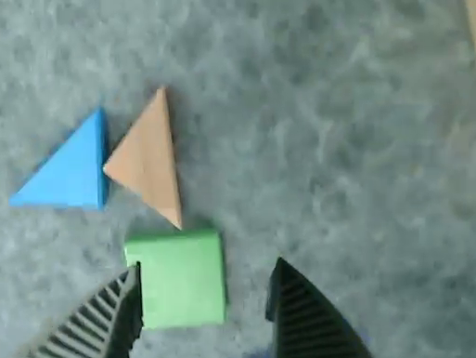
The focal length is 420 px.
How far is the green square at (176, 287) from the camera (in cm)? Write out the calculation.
Actual size ≈ 3.7 cm
Endpoints: (172, 233), (180, 326)
Size in pixels = √((180 - 172)² + (326 - 233)²) = 93 px
Distance = focal length · actual size / size in pixels = 420 · 3.7 / 93 = 16.7 cm
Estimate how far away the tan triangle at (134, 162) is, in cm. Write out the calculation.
Actual size ≈ 2.5 cm
Endpoints: (104, 166), (174, 157)
Size in pixels = √((174 - 104)² + (166 - 157)²) = 71 px
Distance = focal length · actual size / size in pixels = 420 · 2.5 / 71 = 14.8 cm
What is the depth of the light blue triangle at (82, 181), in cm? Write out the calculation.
Actual size ≈ 2.5 cm
Endpoints: (53, 153), (104, 203)
Size in pixels = √((104 - 53)² + (203 - 153)²) = 71 px
Distance = focal length · actual size / size in pixels = 420 · 2.5 / 71 = 14.8 cm
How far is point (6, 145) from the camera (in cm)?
15.4
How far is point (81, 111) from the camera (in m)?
0.149
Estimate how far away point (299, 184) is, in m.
0.151
